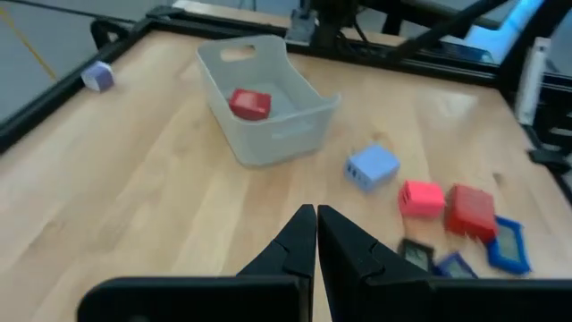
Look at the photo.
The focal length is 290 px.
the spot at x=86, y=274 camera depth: 0.267 m
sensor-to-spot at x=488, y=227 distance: 0.314 m
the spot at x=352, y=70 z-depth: 0.581 m
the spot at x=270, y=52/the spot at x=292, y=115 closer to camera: the spot at x=292, y=115
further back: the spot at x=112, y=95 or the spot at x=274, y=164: the spot at x=112, y=95
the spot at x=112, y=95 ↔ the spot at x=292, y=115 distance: 0.307 m
